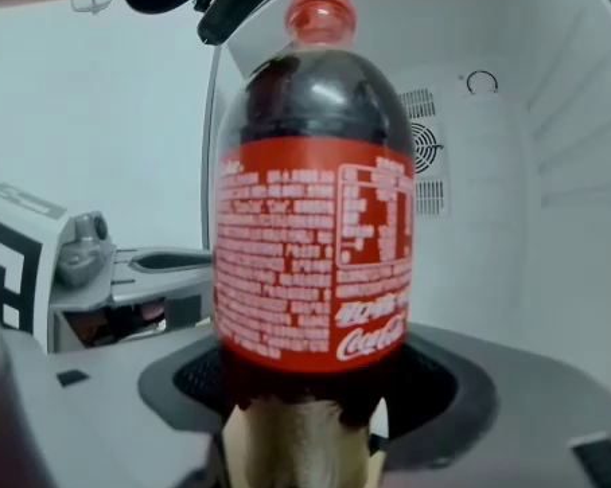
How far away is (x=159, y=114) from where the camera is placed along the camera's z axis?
43.4cm

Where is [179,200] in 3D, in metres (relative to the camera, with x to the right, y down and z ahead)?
(-0.364, -0.117, 0.524)

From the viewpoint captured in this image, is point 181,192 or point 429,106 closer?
point 429,106

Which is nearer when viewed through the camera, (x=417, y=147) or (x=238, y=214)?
(x=238, y=214)

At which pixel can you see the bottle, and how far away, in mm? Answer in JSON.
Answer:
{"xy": [311, 239], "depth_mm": 52}

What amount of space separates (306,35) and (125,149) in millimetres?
586

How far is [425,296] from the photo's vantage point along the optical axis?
0.331m

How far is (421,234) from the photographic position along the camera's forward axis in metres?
0.322

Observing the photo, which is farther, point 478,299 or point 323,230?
point 478,299

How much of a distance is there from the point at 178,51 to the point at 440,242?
0.886 metres

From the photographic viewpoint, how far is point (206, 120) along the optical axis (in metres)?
0.547

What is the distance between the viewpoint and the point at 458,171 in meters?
0.265

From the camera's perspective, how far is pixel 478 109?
0.219 metres

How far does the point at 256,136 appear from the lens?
0.180 ft

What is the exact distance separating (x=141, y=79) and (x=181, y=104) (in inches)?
5.46

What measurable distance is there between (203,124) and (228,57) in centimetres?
32.1

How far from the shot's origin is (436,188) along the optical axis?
0.293 m

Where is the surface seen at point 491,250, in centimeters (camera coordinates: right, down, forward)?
(28.9, 1.8, 25.2)
